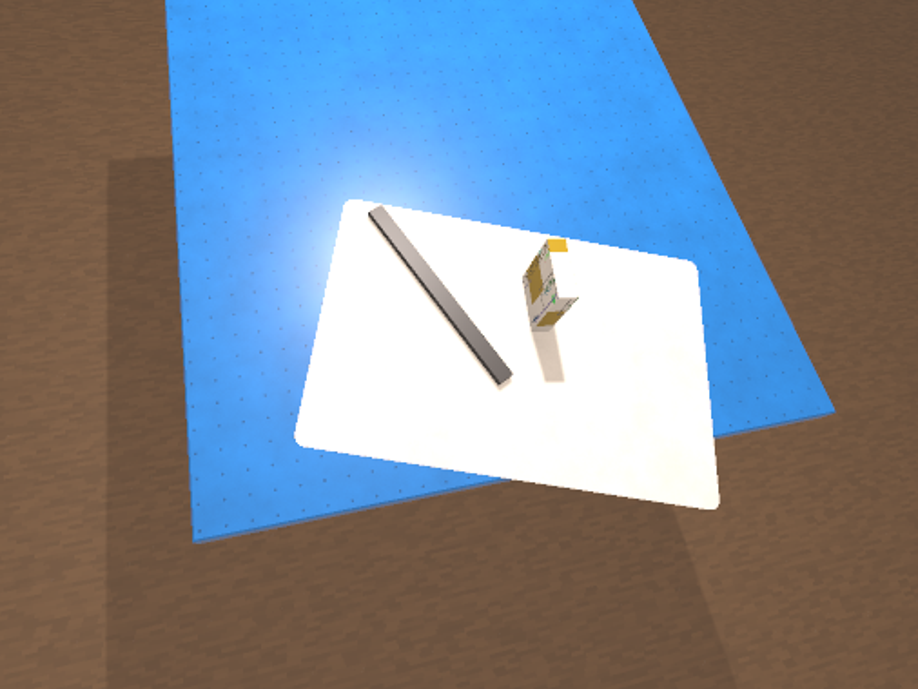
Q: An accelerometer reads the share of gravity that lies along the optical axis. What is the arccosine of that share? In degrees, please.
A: 24 degrees
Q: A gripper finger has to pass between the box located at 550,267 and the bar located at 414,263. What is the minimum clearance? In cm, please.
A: 5.6 centimetres
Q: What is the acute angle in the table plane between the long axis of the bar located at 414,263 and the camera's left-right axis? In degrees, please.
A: 53 degrees
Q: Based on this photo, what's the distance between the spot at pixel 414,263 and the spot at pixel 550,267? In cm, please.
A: 16.3 centimetres
